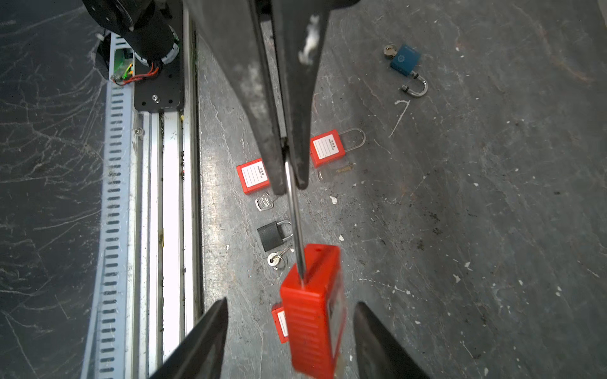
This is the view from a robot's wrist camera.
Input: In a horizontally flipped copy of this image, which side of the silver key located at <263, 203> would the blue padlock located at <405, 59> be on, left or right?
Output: left
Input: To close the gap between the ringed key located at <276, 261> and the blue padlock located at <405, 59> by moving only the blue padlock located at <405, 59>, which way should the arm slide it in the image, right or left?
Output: left
